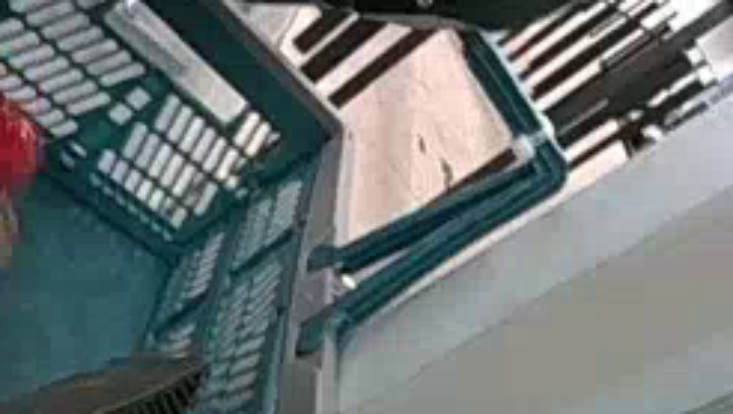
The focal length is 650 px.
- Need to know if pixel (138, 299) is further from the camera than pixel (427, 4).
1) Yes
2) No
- 1
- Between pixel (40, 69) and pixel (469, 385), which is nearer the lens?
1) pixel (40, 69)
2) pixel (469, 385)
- 2
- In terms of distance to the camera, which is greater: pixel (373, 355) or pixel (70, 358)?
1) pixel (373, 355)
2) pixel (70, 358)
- 2
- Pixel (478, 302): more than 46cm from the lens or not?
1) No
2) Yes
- 1
